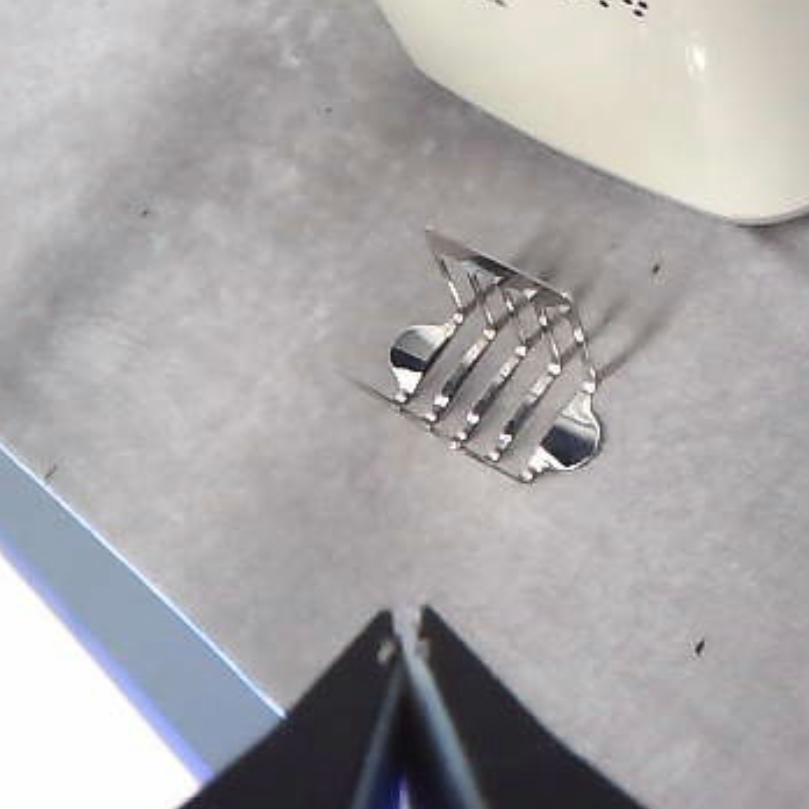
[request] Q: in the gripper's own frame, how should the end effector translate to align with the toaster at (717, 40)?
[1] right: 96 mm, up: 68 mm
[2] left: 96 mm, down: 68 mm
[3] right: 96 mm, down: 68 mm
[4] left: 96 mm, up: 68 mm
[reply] 1
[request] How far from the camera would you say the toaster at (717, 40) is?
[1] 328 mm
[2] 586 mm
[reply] 1
